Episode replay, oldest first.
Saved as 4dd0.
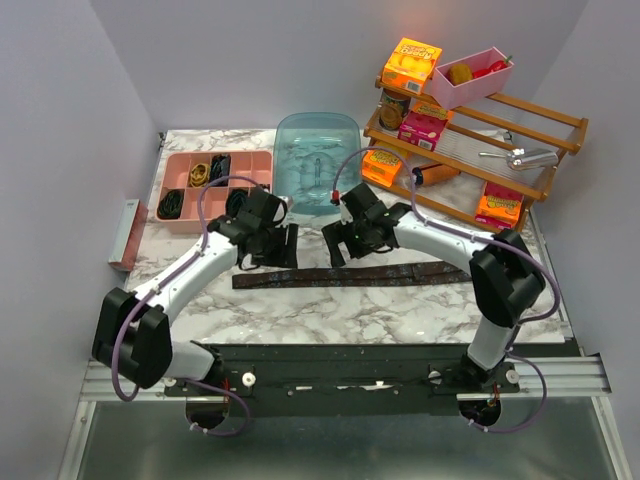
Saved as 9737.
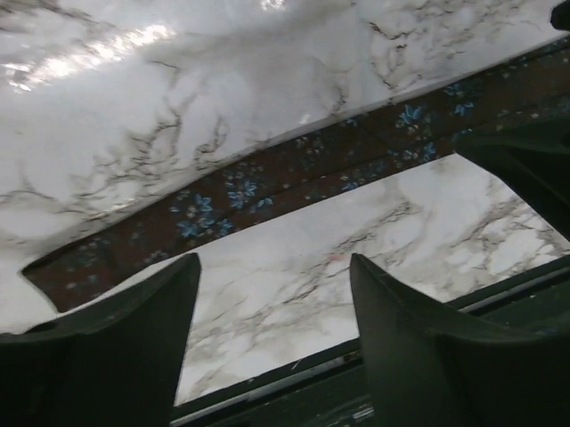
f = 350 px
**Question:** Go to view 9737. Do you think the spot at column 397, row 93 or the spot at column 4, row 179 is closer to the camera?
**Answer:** Should be the spot at column 4, row 179.

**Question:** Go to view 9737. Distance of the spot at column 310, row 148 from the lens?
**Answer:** Roughly 21.9 cm from the viewpoint.

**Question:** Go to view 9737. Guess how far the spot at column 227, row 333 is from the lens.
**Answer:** It's 27.9 cm away.

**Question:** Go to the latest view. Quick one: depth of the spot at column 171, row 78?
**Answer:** Around 19.6 cm.

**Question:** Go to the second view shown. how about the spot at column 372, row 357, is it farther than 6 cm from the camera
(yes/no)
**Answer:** Yes.

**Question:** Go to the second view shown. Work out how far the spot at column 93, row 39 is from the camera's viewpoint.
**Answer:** Roughly 18.0 cm from the viewpoint.

